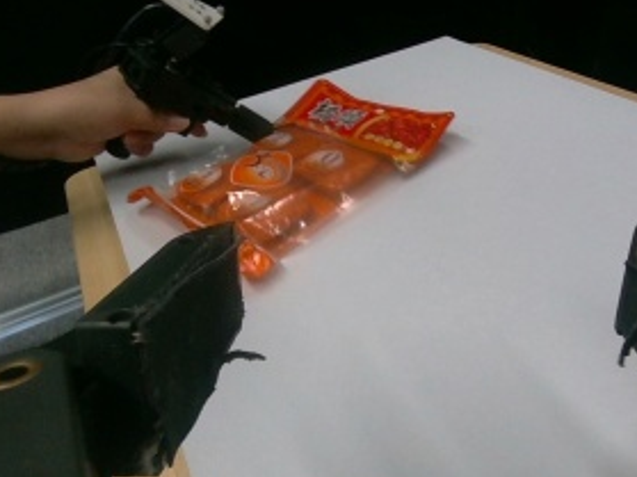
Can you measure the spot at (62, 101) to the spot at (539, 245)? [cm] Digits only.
40
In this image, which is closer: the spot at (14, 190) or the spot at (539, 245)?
spot at (539, 245)
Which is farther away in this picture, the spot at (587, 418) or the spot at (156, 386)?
spot at (587, 418)
